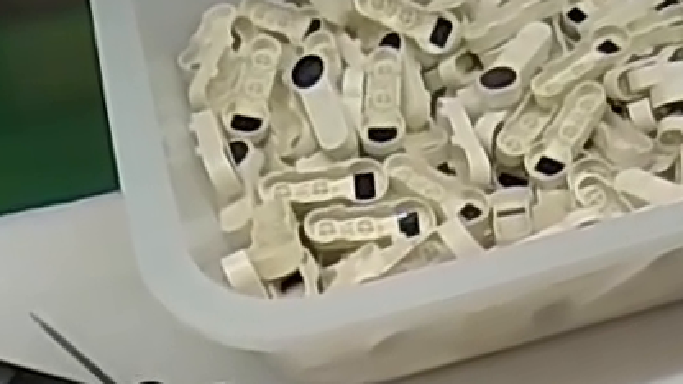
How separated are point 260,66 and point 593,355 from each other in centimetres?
18.8

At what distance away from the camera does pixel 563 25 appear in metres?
0.477

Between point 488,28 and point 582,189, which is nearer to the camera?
point 582,189

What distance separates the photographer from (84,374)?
0.407 metres

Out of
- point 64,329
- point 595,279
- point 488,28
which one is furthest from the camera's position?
point 488,28

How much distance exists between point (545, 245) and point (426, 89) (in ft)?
0.403

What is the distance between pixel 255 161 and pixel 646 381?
0.180 metres

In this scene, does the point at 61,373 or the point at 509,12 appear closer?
the point at 61,373

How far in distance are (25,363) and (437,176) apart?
168 mm

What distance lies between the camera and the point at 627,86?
0.441 m

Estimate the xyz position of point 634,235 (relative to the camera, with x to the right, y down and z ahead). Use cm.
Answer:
(10.4, 1.6, 37.1)

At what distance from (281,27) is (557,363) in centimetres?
20.2

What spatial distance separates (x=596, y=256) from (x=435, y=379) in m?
0.080

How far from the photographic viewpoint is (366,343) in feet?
1.207

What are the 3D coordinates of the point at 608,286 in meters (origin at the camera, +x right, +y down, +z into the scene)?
(0.097, 0.034, 0.381)

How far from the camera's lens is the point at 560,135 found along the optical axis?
0.439 m

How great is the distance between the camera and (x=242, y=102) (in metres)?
0.465

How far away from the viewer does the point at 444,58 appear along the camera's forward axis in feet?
1.548

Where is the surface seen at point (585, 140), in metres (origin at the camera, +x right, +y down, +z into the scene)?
(0.101, -0.022, 0.438)

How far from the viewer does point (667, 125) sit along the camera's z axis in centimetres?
42.9

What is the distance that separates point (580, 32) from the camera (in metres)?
0.469

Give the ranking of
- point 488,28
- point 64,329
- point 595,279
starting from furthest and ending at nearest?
point 488,28, point 64,329, point 595,279

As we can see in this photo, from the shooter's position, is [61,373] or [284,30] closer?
[61,373]
